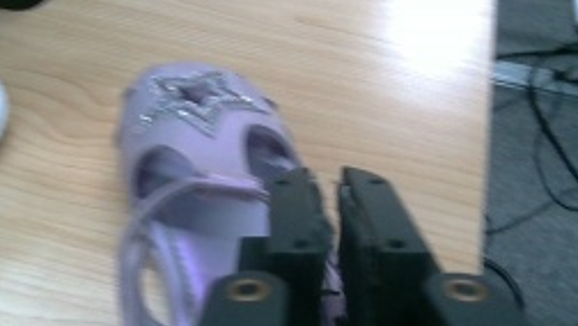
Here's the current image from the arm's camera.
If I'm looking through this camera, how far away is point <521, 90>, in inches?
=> 47.0in
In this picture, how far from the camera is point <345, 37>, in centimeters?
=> 29.7cm
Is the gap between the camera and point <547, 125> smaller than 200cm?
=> yes
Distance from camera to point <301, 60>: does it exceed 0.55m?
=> no
